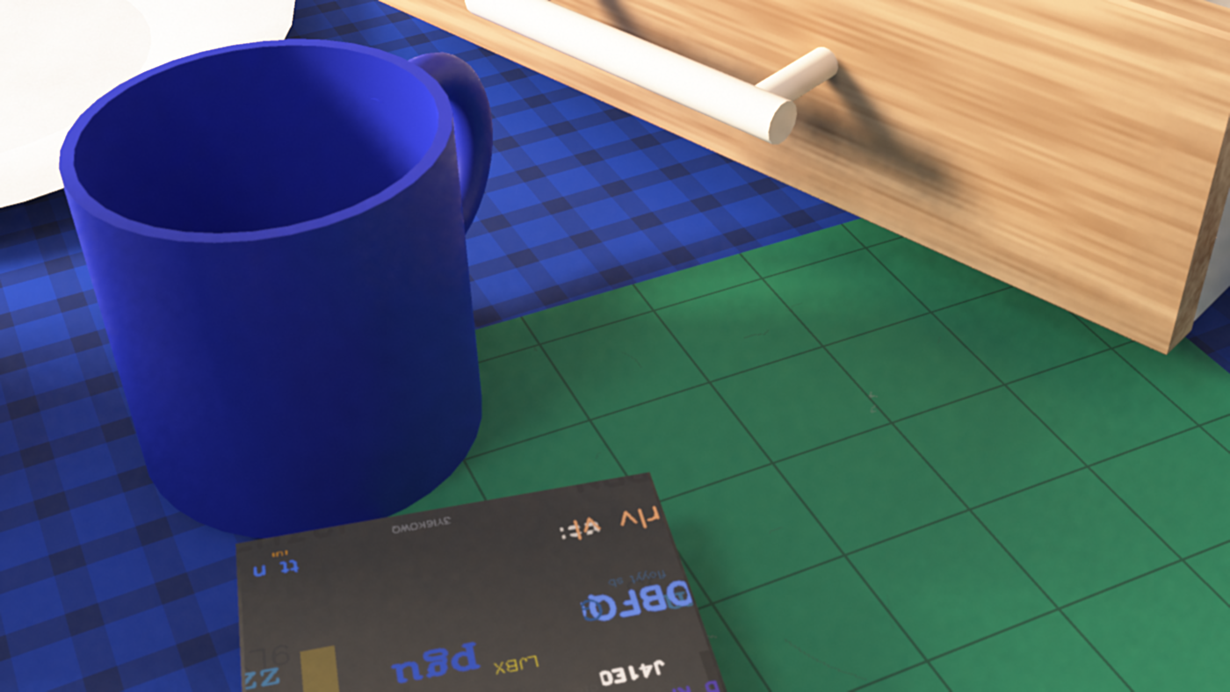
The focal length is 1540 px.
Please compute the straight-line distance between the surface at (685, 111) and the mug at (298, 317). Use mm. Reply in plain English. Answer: The actual distance between the surface at (685, 111) and the mug at (298, 317) is close to 160 millimetres.
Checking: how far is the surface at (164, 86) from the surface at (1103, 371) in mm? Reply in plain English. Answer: Between the surface at (164, 86) and the surface at (1103, 371), the distance is 234 millimetres.
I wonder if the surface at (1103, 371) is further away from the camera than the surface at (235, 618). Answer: yep
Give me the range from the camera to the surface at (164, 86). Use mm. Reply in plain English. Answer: The estimated depth of the surface at (164, 86) from the camera is 347 millimetres.
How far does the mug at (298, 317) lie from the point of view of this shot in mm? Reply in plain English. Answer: Measured from the camera, the mug at (298, 317) is 305 millimetres away.
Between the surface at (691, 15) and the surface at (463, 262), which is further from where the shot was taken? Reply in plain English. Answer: Comparing how far the surface at (463, 262) and the surface at (691, 15) are from the camera, the farther is the surface at (691, 15).
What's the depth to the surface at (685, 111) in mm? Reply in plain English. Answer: Along the camera's viewing axis, the surface at (685, 111) is 428 millimetres out.
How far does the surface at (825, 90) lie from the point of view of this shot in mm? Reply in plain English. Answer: The scene depth at the surface at (825, 90) is 388 millimetres.
